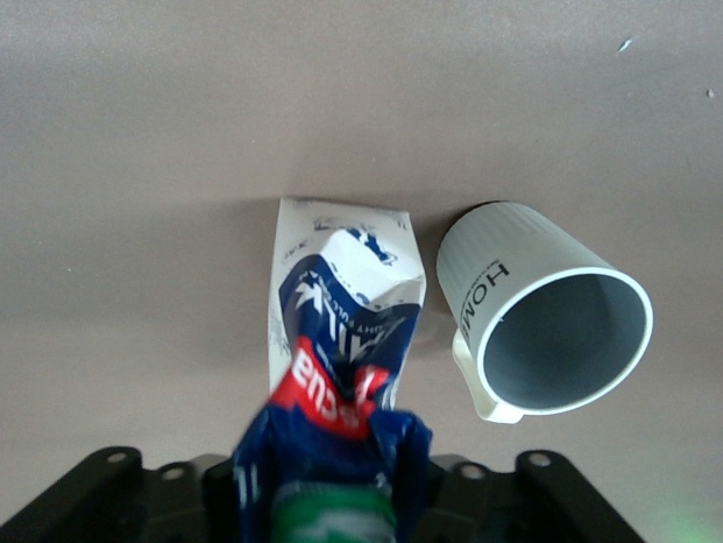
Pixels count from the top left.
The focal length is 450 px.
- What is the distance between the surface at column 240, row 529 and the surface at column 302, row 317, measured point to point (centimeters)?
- The distance separating the surface at column 240, row 529 and the surface at column 302, row 317 is roughly 6.6 cm.
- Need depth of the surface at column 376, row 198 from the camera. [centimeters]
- Along the camera's viewing axis, the surface at column 376, row 198 is 26.1 cm out.
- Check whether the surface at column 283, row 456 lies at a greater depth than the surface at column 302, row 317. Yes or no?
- no
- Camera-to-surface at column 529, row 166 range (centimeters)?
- Relative to the camera, the surface at column 529, row 166 sits at a depth of 26.0 cm.
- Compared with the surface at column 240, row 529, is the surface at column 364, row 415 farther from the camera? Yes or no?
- yes
